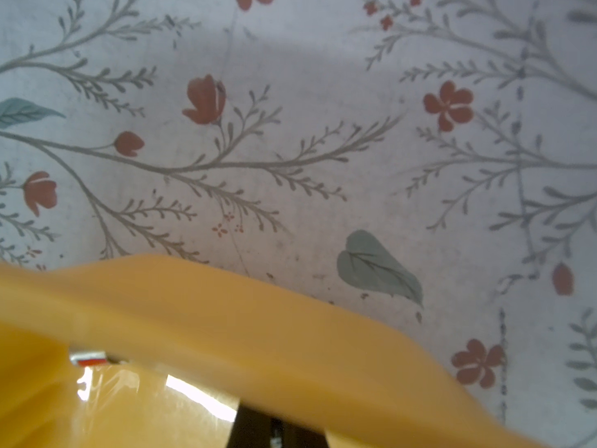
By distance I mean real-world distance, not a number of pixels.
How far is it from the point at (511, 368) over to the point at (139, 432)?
14.0cm.
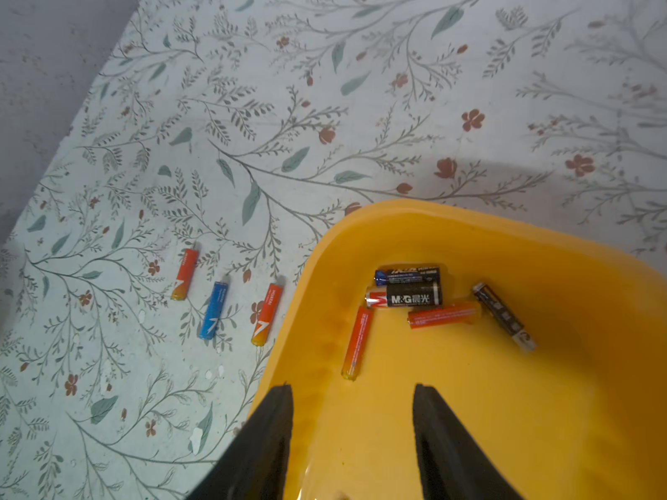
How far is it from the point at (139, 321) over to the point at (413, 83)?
31.8cm.
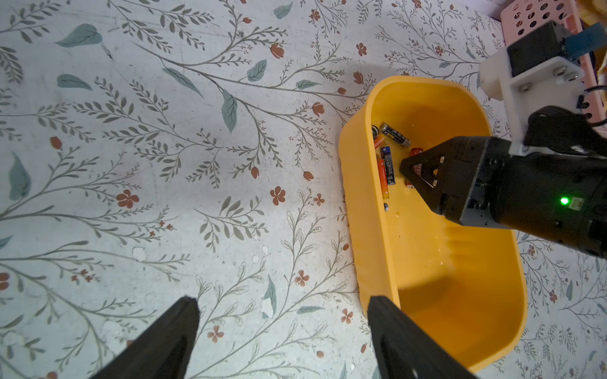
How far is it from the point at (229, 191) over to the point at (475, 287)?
28.2cm.
